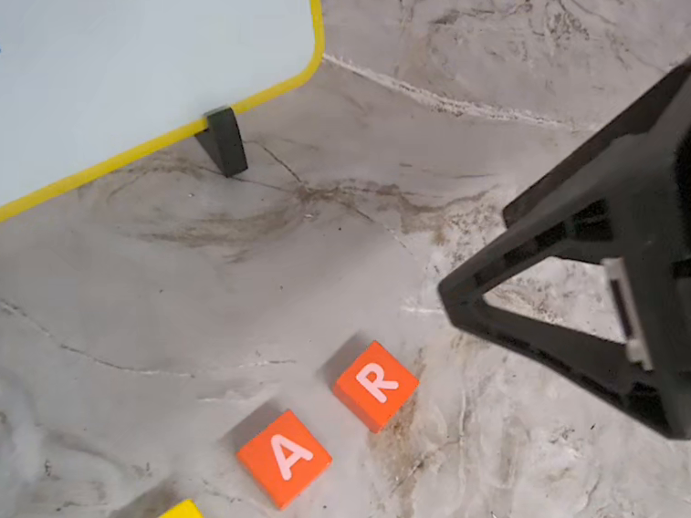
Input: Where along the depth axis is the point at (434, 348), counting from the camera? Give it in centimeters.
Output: Close to 31.8 cm.
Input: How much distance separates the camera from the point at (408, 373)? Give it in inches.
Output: It's about 11.5 in away.
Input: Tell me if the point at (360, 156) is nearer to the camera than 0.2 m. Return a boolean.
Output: False
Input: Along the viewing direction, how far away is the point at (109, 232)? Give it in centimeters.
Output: Roughly 32.4 cm.
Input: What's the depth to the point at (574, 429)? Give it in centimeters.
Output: Around 30.6 cm.
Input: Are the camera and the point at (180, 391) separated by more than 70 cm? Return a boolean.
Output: False
